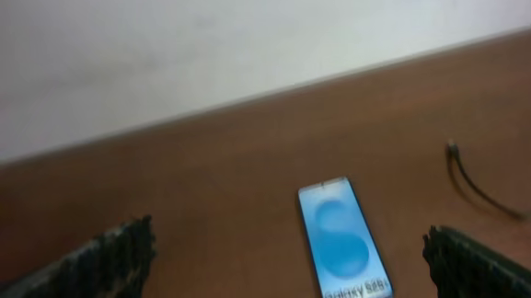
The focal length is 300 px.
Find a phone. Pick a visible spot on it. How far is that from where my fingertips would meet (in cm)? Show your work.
Where the fingertips would meet: at (292, 238), depth ≈ 9.5 cm
Phone: at (351, 270), depth ≈ 32.9 cm
Ahead = object depth - fingertip depth = 32.9 - 9.5 = 23.4 cm
Right of the fingertips ≈ 6.2 cm
Down from the fingertips ≈ 11.9 cm
Straight-line distance = sqrt(ahead^2 + right^2 + down^2) = sqrt(23.4^2 + 6.2^2 + 11.9^2) = 27.0 cm
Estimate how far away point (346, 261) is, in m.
0.34
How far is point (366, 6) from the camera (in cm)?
53.1
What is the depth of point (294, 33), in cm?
53.9
